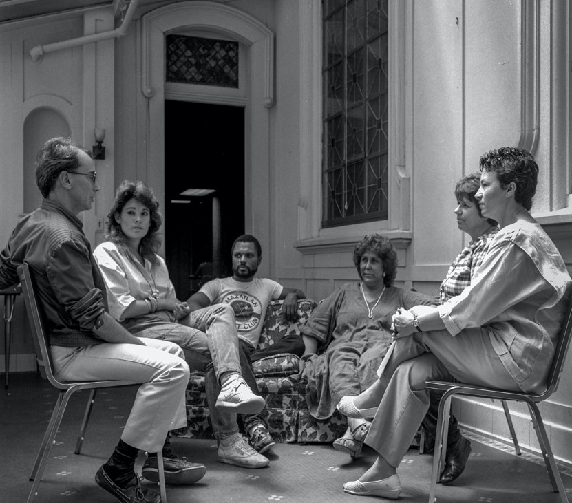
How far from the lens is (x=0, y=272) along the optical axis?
2.50 m

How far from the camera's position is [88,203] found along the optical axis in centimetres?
260

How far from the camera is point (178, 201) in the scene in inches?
267

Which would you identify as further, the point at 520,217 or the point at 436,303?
the point at 436,303

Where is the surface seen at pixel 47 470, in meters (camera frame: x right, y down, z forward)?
(-1.02, 0.94, 2.94)

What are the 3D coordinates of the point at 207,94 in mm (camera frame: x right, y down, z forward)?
(-736, -1472, 6434)

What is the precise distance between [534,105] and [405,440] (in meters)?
1.68

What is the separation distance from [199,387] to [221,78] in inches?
149

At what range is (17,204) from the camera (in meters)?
5.75

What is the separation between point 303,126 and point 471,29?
222cm

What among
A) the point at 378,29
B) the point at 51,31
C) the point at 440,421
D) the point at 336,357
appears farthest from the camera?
the point at 51,31

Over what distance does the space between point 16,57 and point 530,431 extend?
498 cm

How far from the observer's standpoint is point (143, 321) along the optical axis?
10.4 feet

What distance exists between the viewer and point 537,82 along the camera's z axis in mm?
3172

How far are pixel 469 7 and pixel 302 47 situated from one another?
226 centimetres

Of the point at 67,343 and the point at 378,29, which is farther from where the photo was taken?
the point at 378,29

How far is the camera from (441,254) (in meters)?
3.87

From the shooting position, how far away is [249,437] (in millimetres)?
3322

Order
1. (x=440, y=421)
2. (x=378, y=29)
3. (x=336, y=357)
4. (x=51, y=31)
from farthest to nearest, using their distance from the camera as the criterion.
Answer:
1. (x=51, y=31)
2. (x=378, y=29)
3. (x=336, y=357)
4. (x=440, y=421)

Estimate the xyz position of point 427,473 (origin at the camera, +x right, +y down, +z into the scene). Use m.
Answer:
(0.62, 0.96, 2.98)

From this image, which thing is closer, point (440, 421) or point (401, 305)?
point (440, 421)

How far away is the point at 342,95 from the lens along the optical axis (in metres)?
5.18

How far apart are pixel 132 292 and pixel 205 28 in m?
3.96
